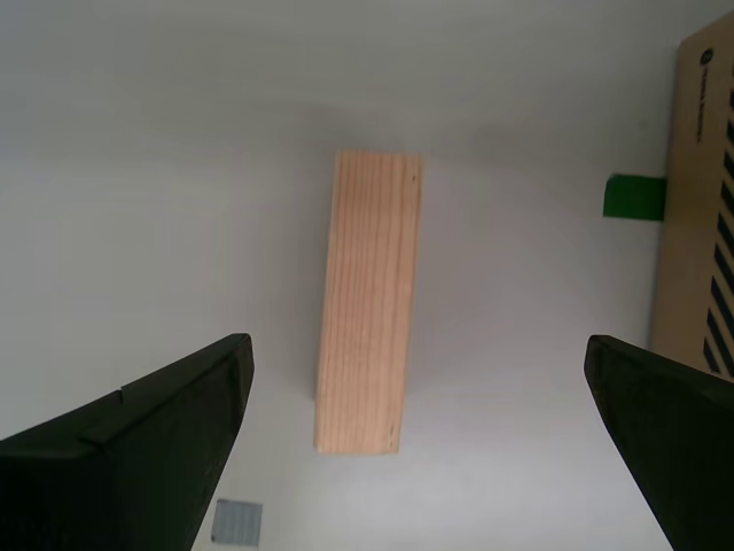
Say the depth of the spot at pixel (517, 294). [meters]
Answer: 0.253
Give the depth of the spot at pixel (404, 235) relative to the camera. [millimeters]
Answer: 182
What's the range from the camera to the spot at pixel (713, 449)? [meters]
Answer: 0.070
